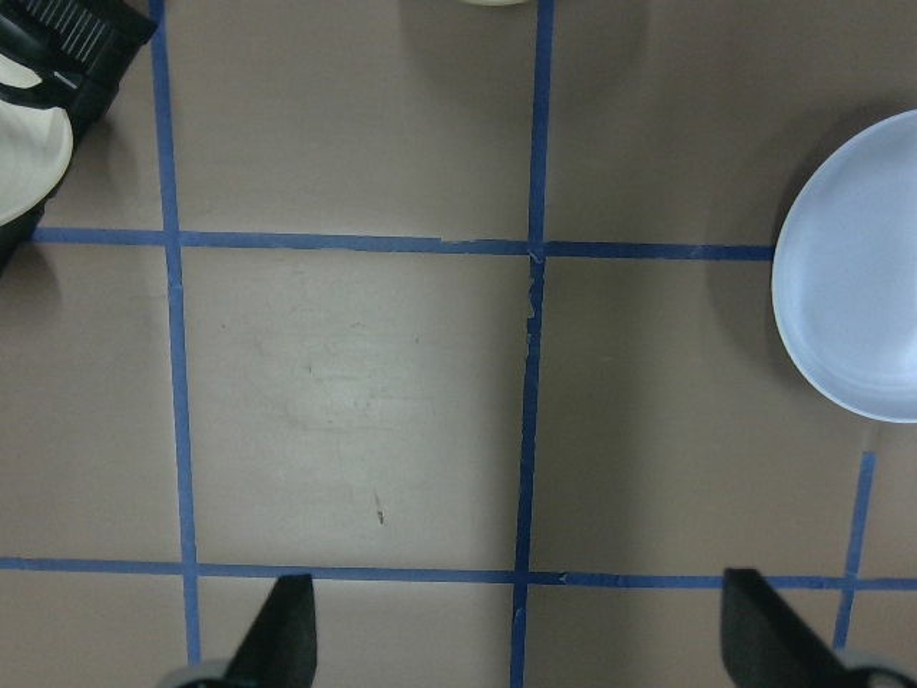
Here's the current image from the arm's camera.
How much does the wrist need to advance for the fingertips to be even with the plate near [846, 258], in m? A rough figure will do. 0.29 meters.
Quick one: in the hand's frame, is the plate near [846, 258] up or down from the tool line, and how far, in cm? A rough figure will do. Up by 8 centimeters.
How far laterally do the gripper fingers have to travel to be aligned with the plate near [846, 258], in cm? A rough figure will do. Right by 24 centimeters.
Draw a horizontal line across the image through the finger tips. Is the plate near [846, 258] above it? Yes.
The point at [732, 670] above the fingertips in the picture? No.
